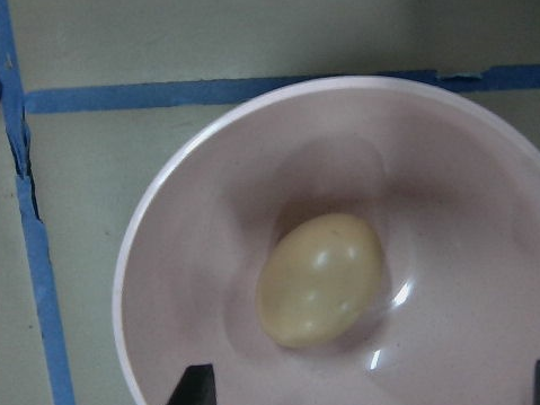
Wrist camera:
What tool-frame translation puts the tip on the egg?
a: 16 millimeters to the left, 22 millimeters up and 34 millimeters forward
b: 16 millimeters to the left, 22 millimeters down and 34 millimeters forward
a: 16 millimeters to the left, 22 millimeters up and 34 millimeters forward
